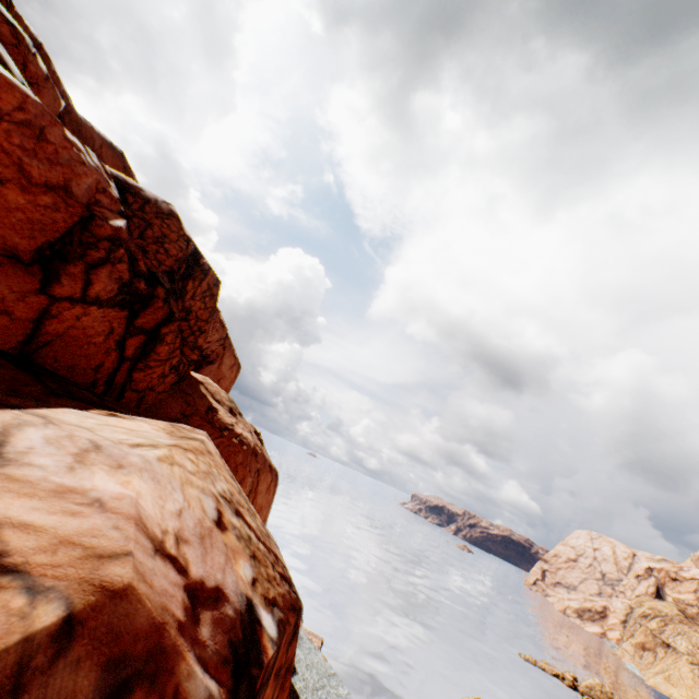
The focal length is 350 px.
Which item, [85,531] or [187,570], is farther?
[187,570]

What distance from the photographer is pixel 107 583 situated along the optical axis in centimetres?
322

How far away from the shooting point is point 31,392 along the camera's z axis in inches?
274

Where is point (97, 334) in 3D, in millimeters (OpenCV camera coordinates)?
(-7985, -468, 11086)

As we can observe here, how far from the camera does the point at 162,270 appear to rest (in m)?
13.2

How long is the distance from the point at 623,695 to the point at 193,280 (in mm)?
88197

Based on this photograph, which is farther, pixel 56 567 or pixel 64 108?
pixel 64 108

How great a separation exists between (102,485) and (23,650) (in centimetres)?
204

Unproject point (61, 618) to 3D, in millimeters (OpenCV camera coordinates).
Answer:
(-2337, 2186, 2838)

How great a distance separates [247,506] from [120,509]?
4339 millimetres

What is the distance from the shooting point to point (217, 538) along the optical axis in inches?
222

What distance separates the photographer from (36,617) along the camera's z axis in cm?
276

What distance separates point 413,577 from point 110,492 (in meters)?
83.0

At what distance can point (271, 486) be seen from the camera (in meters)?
27.6

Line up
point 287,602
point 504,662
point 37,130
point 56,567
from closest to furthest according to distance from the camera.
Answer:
point 56,567 < point 287,602 < point 37,130 < point 504,662

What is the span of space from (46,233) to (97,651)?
1045cm

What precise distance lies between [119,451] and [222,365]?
106 ft

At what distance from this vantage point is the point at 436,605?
60281 mm

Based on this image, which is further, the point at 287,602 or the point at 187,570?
the point at 287,602

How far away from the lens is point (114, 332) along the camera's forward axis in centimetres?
1166

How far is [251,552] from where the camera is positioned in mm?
6293

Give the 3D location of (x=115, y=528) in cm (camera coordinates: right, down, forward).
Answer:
(-259, 197, 387)

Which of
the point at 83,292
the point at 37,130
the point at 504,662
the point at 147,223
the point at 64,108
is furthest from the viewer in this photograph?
the point at 504,662
